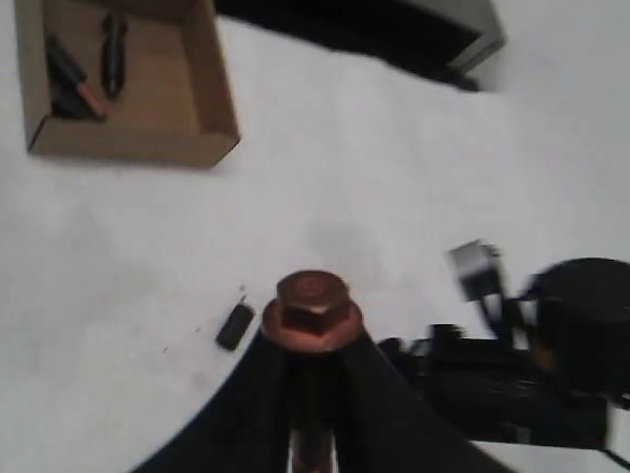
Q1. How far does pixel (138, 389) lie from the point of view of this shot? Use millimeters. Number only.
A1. 367

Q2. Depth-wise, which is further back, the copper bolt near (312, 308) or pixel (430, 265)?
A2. pixel (430, 265)

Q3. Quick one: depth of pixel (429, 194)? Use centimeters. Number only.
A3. 67.8

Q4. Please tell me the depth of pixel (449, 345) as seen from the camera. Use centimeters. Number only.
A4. 34.0

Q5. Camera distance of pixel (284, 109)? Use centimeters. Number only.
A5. 56.0

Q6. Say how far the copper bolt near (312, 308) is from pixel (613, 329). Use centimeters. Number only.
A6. 22.7

